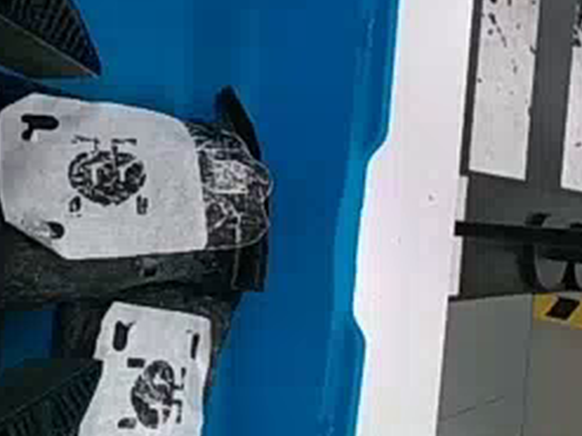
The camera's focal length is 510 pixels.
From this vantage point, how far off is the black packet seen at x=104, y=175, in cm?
It's roughly 16.8 cm from the lens.
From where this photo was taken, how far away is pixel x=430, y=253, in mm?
The depth is 379 mm.
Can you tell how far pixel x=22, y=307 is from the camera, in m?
0.167 m.
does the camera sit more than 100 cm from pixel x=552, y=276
Yes
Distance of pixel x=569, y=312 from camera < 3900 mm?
Yes
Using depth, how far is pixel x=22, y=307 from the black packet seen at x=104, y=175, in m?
Estimated: 0.051 m.
